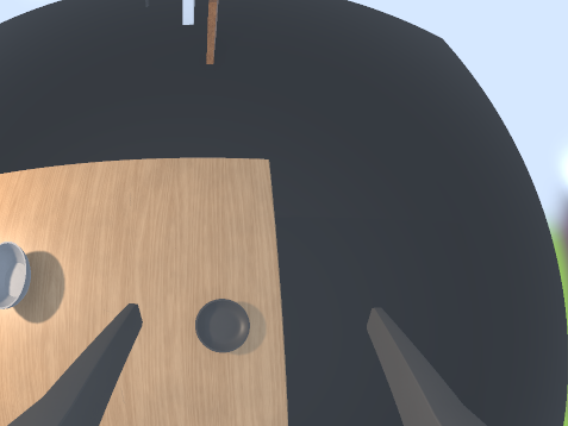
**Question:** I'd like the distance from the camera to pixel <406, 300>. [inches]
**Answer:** ~58.1 inches.

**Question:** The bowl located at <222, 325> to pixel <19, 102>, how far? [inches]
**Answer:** ~105.7 inches.

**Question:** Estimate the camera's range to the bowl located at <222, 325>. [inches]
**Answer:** ~14.5 inches.

